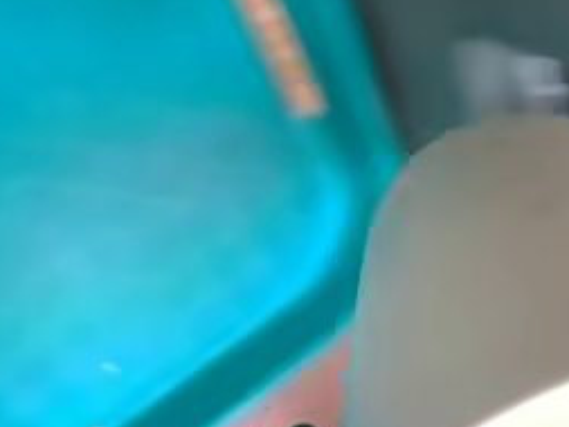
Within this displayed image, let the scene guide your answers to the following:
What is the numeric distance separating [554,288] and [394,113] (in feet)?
0.483

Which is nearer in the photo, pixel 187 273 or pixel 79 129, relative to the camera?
pixel 79 129

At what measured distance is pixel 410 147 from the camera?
0.225 m

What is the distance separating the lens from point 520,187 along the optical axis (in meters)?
0.106

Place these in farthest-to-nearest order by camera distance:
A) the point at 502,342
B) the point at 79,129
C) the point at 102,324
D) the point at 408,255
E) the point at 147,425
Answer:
1. the point at 147,425
2. the point at 102,324
3. the point at 79,129
4. the point at 408,255
5. the point at 502,342

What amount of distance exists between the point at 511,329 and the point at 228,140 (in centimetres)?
14.5

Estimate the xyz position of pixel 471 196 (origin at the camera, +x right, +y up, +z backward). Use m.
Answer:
(0.029, 0.003, -0.111)

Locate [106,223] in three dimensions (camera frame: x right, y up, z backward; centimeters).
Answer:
(-4.9, -0.3, -20.6)

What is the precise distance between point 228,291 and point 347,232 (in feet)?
0.148

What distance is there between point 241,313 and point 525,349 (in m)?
0.178

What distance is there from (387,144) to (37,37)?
0.105 metres

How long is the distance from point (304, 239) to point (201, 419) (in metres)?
0.068

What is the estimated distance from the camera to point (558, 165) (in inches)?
4.40

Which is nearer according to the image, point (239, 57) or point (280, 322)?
point (239, 57)

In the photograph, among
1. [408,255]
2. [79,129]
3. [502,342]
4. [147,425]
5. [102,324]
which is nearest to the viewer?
[502,342]

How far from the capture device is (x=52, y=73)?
181 millimetres

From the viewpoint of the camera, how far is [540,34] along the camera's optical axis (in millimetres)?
148

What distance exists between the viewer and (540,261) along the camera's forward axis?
0.280 ft

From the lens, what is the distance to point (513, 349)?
0.073 m

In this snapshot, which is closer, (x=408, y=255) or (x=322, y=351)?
(x=408, y=255)

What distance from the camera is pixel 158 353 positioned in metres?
0.236

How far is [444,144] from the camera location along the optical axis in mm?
137

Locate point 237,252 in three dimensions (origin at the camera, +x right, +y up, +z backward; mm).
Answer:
(-14, -12, -232)
